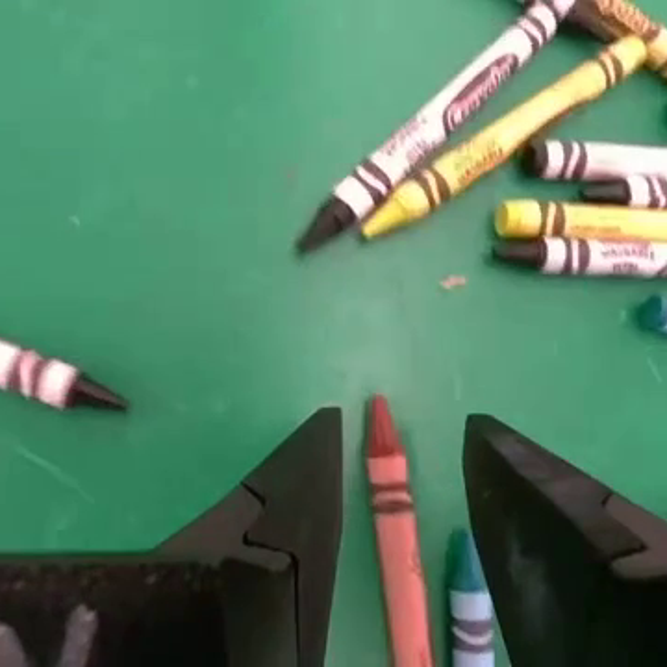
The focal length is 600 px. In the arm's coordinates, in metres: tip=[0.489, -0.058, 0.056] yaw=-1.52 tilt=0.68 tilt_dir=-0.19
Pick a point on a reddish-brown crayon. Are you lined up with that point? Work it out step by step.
Reddish-brown crayon: pixel (391, 501)
Spot straight below the gripper: (387, 449)
Offset right in the picture ≈ 0.000 m
Offset up in the picture ≈ -0.011 m
Picture right, in the arm's axes = (cos(yaw), sin(yaw)) = (cos(-1.52), sin(-1.52)) = (0.051, -0.999)
Picture up, in the arm's axes = (-sin(yaw), cos(yaw)) = (0.999, 0.051)
Move = offset right × picture right + offset up × picture up = 0.000 × (0.051, -0.999) + (-0.011) × (0.999, 0.051) = (-0.011, -0.001) m
Goal = tip + move = (0.489, -0.058) + (-0.011, -0.001) = (0.478, -0.059) m
Length of the move = √((-0.011)² + (-0.001)²) = 0.011 m
Lined up (within 0.02 m)? 0.011 < 0.02, so yes
